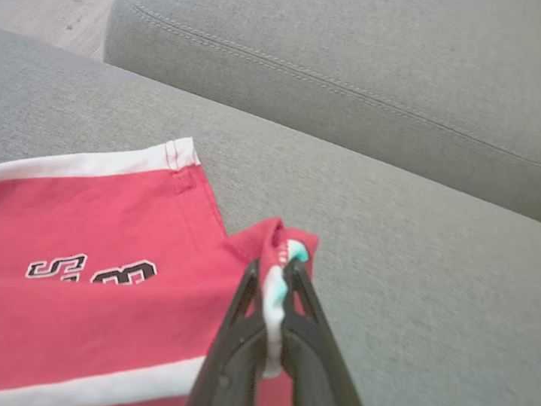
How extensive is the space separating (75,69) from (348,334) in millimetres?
268

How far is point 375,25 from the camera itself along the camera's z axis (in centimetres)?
39.4

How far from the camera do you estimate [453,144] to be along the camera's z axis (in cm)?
38.4

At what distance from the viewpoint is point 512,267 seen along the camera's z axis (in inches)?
9.98

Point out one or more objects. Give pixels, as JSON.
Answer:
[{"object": "lettering", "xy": [136, 272]}]

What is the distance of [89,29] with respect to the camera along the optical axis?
0.856m

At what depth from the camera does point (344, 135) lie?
397 mm

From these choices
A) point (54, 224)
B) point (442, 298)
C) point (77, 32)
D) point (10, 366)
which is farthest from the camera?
point (77, 32)

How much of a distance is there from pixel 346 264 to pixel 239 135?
11.9cm

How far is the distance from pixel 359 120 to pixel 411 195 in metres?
0.141

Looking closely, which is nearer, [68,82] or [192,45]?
[68,82]

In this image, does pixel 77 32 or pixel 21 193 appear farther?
pixel 77 32

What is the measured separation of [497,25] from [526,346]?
14.73 inches

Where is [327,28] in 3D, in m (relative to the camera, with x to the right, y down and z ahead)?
(0.057, -0.174, 0.388)

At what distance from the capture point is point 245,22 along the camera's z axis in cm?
38.6

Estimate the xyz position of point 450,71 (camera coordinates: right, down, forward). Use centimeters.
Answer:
(18.1, -13.2, 38.6)

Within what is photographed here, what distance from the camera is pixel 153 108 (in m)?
0.272

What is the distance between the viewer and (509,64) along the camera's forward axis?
40.8cm
